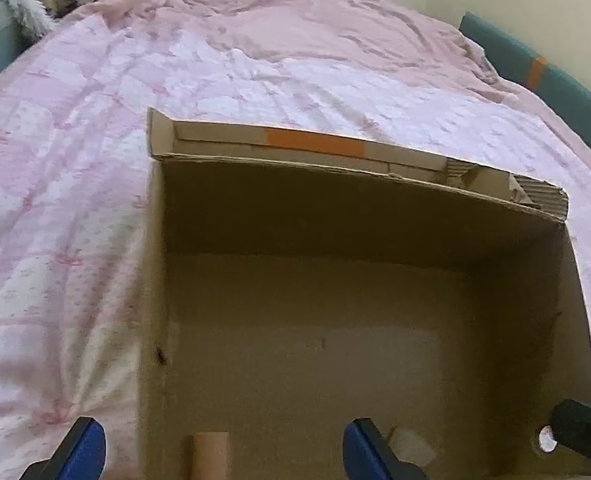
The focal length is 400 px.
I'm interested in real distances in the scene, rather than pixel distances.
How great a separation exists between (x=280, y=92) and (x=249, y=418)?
1.886 ft

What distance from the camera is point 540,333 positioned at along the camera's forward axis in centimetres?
26.6

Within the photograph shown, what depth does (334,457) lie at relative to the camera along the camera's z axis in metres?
0.234

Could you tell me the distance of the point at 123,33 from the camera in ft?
2.201

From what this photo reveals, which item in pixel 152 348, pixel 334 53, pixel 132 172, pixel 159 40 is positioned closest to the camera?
pixel 152 348

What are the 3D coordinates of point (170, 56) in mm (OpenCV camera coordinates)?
(-194, -320, 612)

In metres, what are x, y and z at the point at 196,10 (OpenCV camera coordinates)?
(-0.265, -0.722, 1.076)

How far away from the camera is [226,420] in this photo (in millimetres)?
230

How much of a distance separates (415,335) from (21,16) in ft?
2.085

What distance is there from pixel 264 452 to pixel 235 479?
0.025m

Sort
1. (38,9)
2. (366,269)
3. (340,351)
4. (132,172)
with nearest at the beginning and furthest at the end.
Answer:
(340,351) → (366,269) → (132,172) → (38,9)

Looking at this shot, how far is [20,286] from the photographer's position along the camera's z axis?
0.252 meters

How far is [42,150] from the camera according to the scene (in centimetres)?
34.2

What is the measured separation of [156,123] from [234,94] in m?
0.428

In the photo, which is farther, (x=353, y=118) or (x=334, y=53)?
(x=334, y=53)

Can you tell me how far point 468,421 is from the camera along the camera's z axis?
27.3 cm

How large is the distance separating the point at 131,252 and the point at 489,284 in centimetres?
30.9

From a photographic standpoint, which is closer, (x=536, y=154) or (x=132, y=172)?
(x=132, y=172)

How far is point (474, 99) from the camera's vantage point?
97.8cm

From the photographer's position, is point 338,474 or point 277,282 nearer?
point 338,474

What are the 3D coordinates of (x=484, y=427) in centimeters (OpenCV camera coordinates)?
(15.9, 14.0, 27.5)

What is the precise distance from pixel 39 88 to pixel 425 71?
100.9 cm

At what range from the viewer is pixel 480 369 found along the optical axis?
0.972 feet
